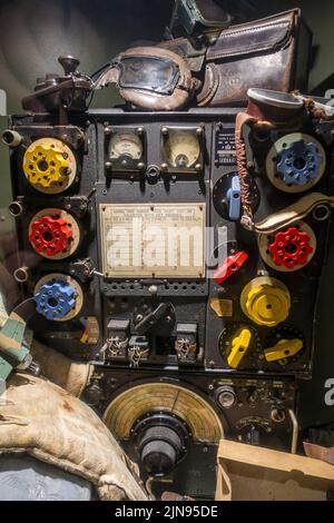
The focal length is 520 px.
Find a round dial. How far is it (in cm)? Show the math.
Position in the image: (182, 148)
Edges: (179, 130), (185, 168)
Size in the image = √((185 - 179)² + (168 - 130)²) = 38 px
True size ≈ 5.3 cm
Distance from the camera = focal length × true size / size in the image = 520 × 5.3 / 38 = 72.5 cm
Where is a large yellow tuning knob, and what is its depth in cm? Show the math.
Position in the image: (49, 165)
Edges: (37, 140), (61, 190)
Size in the image = √((61 - 37)² + (190 - 140)²) = 55 px
True size ≈ 7.7 cm
Distance from the camera = focal length × true size / size in the image = 520 × 7.7 / 55 = 72.8 cm
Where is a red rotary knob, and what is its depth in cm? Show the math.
Position in the image: (291, 248)
Edges: (272, 255), (310, 240)
Size in the image = √((310 - 272)² + (255 - 240)²) = 41 px
True size ≈ 5.5 cm
Distance from the camera = focal length × true size / size in the image = 520 × 5.5 / 41 = 69.8 cm
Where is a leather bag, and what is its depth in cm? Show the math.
Position in the image: (247, 58)
Edges: (190, 69), (311, 45)
Size in the image = √((311 - 190)² + (69 - 45)²) = 123 px
True size ≈ 17.2 cm
Distance from the camera = focal length × true size / size in the image = 520 × 17.2 / 123 = 72.7 cm
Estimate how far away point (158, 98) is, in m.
0.724
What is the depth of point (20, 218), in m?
0.764
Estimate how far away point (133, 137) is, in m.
0.732
